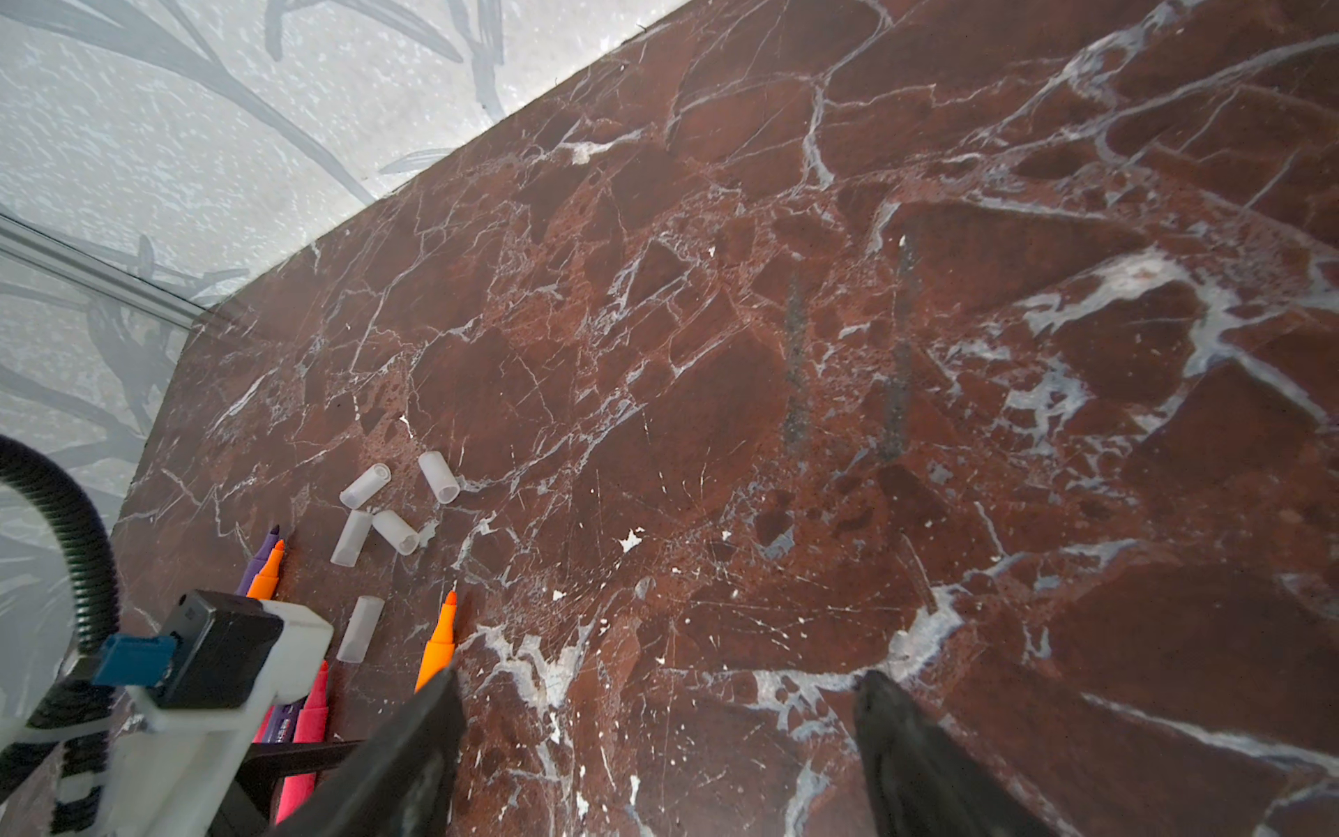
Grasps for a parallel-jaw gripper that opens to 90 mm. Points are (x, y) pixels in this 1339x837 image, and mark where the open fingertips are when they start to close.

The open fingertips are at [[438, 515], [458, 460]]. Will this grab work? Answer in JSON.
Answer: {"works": false, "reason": "slips"}

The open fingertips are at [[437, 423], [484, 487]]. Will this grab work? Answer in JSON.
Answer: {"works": false, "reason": "misses"}

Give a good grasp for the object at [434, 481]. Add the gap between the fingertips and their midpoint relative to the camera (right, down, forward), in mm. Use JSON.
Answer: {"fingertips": [[421, 440], [468, 517]], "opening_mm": 84, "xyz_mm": [-143, 34, 323]}

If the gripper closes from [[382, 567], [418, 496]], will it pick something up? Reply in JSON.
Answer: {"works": true}

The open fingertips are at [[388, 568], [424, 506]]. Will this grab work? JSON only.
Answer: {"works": true}

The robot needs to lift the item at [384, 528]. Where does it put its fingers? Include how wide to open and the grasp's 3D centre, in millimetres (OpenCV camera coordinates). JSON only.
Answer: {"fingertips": [[386, 555], [415, 505]], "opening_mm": 36, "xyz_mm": [-172, 70, 324]}

